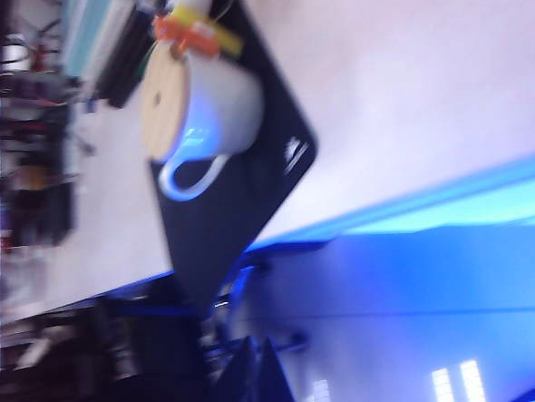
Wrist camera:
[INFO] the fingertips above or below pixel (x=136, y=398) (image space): Above.
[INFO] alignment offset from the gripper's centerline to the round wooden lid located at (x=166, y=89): 101 mm to the left, then 29 mm down.
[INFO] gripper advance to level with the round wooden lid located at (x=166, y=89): 260 mm.
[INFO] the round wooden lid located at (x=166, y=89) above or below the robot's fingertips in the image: Above.
